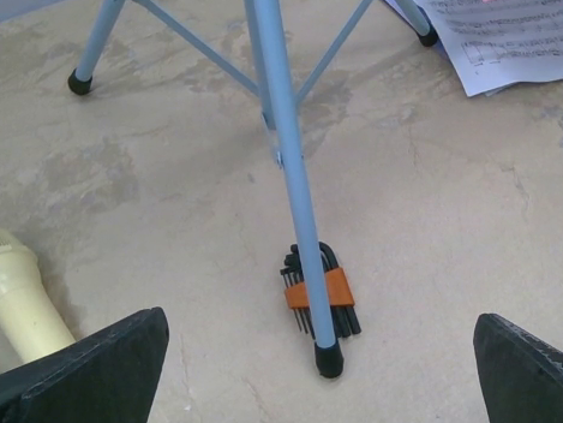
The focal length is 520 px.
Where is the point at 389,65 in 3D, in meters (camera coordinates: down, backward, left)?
(-0.149, -0.529, -0.112)

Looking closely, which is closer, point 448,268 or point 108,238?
point 448,268

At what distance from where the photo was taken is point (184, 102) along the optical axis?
521 millimetres

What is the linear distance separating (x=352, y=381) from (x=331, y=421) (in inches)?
1.21

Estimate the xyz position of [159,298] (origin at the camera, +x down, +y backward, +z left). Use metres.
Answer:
(0.067, -0.409, 0.093)

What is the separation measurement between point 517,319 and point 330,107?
0.851ft

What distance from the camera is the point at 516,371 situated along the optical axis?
0.346 ft

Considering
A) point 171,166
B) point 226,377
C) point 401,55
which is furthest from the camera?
point 401,55

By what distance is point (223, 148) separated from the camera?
0.485m

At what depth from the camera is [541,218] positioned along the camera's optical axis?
417 millimetres

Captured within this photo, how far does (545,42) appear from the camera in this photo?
0.522 m

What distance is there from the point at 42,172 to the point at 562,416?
48.3 centimetres

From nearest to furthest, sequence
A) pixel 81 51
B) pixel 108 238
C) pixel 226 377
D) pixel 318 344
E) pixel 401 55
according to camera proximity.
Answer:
pixel 318 344 → pixel 226 377 → pixel 108 238 → pixel 401 55 → pixel 81 51

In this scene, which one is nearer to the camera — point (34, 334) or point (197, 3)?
point (34, 334)

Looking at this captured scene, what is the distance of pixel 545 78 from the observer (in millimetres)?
490

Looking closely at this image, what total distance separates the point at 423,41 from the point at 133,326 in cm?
48.8

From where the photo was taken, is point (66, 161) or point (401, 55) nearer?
point (66, 161)

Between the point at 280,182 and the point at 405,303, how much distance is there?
15.3 centimetres

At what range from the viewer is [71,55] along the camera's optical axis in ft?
1.864

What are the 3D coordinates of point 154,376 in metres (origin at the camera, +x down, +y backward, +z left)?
(0.045, -0.142, 0.034)

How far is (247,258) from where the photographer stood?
421 mm

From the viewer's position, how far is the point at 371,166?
0.461 m

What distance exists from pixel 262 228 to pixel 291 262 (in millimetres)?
53
